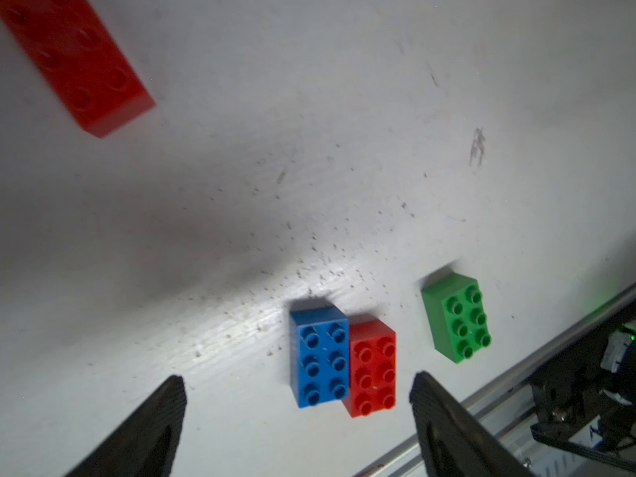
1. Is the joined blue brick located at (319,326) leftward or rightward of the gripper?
Right, I think.
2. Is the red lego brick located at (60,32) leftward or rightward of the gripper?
Left, I think.
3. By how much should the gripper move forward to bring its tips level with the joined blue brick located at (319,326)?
Close to 5.2 cm.
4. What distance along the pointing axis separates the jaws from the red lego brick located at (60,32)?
Close to 7.0 cm.
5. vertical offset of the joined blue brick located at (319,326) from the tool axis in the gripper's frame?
Go 2.6 cm down.
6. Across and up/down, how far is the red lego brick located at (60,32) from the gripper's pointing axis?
Move 9.6 cm left and 10.7 cm up.
